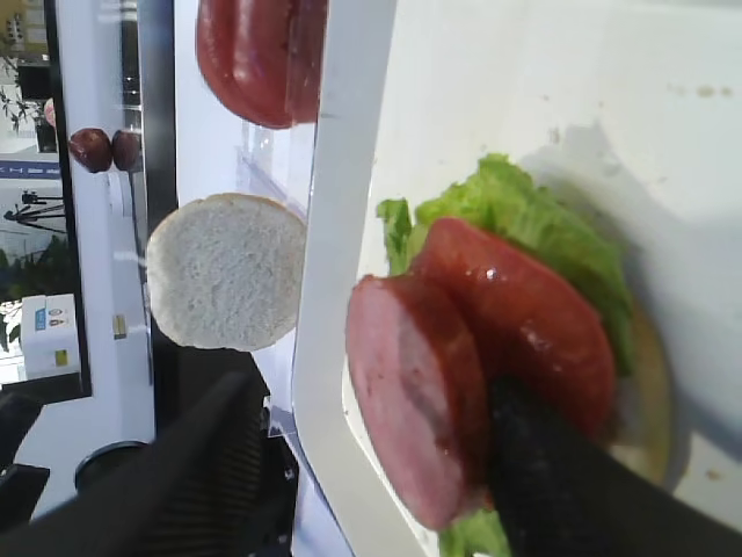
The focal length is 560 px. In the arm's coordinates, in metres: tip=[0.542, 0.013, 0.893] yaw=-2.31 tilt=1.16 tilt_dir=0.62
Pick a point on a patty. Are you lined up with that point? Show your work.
Patty: pixel (416, 400)
Where the gripper would land, going straight down: (412, 409)
Gap right in the image ≈ 0.002 m
Gap up in the image ≈ 0.002 m
Image right, in the arm's axes = (cos(yaw), sin(yaw)) = (cos(-2.31), sin(-2.31)) = (-0.674, -0.739)
Image up, in the arm's axes = (-sin(yaw), cos(yaw)) = (0.739, -0.674)
Move = gap right · image right + gap up · image up = 0.002 · (-0.674, -0.739) + 0.002 · (0.739, -0.674) = (0.000, -0.003) m
Target = tip + move = (0.542, 0.013) + (0.000, -0.003) = (0.542, 0.010) m
Distance to move = √(0.000² + (-0.003)²) = 0.003 m
Lined up (within 0.02 m)? 0.003 < 0.02, so yes
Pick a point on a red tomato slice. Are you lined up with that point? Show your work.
Red tomato slice: pixel (528, 313)
Where the gripper would land, going straight down: (412, 409)
Gap right in the image ≈ 0.008 m
Gap up in the image ≈ 0.021 m
Image right, in the arm's axes = (cos(yaw), sin(yaw)) = (cos(-2.31), sin(-2.31)) = (-0.674, -0.739)
Image up, in the arm's axes = (-sin(yaw), cos(yaw)) = (0.739, -0.674)
Move = gap right · image right + gap up · image up = 0.008 · (-0.674, -0.739) + 0.021 · (0.739, -0.674) = (0.010, -0.020) m
Target = tip + move = (0.542, 0.013) + (0.010, -0.020) = (0.552, -0.007) m
Distance to move = √(0.010² + (-0.020)²) = 0.022 m
Lined up (within 0.02 m)? 0.022 ≥ 0.02, so no
